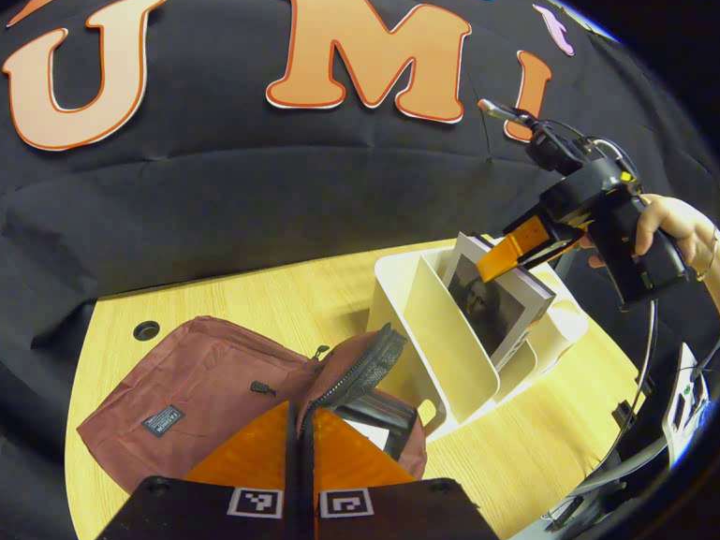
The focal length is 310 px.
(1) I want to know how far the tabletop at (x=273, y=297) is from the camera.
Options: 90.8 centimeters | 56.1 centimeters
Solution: 56.1 centimeters
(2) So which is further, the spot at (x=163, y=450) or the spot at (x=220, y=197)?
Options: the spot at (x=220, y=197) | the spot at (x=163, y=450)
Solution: the spot at (x=220, y=197)
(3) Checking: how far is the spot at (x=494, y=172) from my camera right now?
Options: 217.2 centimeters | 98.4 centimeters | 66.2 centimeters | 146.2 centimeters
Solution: 66.2 centimeters
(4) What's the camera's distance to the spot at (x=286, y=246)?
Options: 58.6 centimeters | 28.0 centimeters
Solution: 58.6 centimeters
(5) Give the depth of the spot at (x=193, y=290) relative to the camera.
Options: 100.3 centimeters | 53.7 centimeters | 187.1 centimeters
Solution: 53.7 centimeters
